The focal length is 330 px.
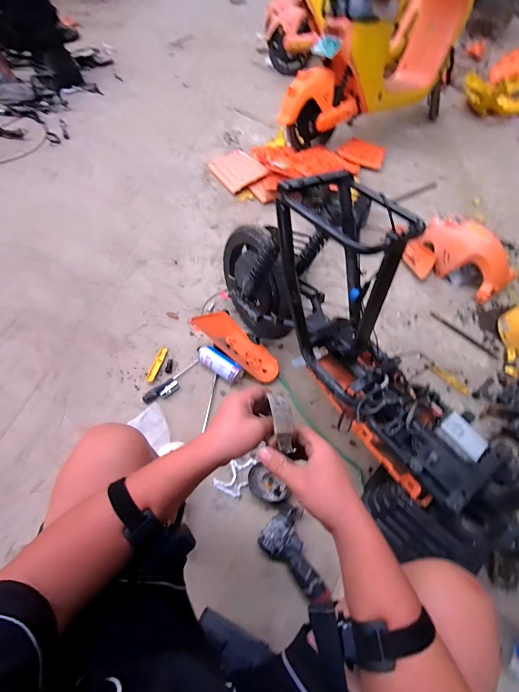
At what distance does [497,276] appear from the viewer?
1.421 meters

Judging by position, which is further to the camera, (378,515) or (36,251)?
(36,251)

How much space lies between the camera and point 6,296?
54.19 inches

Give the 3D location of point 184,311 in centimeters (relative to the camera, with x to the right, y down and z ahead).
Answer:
(-31.3, -14.6, 137.1)

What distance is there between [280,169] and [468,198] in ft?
3.843

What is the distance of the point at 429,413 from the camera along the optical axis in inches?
32.00

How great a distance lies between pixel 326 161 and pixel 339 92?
445mm

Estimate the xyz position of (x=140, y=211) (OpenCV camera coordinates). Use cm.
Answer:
(-65.3, -73.5, 179.4)

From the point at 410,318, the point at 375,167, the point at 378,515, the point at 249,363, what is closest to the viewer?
the point at 378,515

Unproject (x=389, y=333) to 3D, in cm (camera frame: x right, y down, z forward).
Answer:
(52.7, -5.0, 132.8)

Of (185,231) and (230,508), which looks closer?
(230,508)

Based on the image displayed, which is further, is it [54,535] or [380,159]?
[380,159]

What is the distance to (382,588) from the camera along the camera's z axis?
12.78 inches

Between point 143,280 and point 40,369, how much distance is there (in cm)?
54.4

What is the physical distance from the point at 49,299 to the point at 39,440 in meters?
0.639

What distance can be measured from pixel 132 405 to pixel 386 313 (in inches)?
42.21

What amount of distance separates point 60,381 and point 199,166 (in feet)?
5.644

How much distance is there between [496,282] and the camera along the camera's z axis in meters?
1.434

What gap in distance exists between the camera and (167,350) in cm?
123.5

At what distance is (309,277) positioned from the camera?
1.531 meters

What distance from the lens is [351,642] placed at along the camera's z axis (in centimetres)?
33.6

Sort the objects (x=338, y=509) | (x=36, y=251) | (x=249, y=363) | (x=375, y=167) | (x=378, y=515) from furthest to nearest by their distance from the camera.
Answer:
(x=375, y=167)
(x=36, y=251)
(x=249, y=363)
(x=378, y=515)
(x=338, y=509)

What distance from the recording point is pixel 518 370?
4.162ft
